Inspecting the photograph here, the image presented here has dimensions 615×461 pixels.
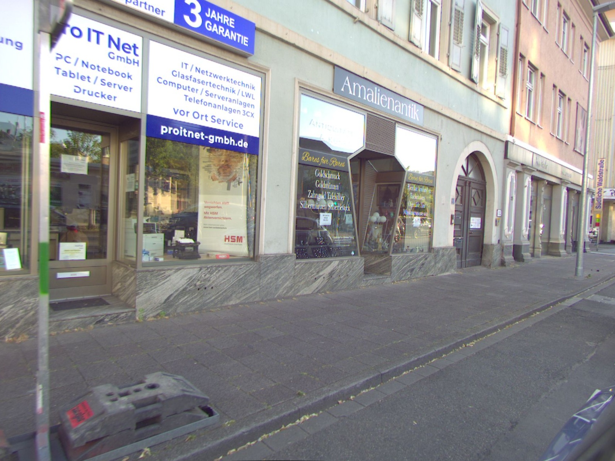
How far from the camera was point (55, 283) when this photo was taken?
4479mm

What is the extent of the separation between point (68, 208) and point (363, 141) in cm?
670

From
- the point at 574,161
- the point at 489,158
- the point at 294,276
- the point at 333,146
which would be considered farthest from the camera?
the point at 574,161

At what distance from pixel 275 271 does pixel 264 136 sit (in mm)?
1982

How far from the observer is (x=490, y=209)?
12.2 meters

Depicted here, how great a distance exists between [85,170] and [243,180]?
83.6 inches

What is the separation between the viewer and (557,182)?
1740 centimetres

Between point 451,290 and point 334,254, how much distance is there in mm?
2328

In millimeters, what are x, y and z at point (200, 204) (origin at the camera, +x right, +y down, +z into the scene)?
(-1674, -392, 5842)

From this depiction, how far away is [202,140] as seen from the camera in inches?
194

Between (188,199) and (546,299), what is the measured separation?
6.62 metres

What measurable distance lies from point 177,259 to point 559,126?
17.1 metres

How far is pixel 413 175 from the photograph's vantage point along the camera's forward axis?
28.3 feet

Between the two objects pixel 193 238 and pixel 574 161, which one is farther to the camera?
pixel 574 161

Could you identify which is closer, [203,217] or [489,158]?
[203,217]

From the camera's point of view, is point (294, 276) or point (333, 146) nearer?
point (294, 276)

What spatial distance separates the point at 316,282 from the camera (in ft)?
21.3

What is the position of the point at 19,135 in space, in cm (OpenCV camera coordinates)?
(-755, -241, 943)

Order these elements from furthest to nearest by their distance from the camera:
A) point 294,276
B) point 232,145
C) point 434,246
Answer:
point 434,246 → point 294,276 → point 232,145

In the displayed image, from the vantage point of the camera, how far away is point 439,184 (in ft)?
31.3

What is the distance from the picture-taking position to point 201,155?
230 inches

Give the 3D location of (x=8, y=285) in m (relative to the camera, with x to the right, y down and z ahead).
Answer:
(-2.87, 0.51, 3.47)

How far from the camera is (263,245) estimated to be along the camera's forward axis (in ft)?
18.8
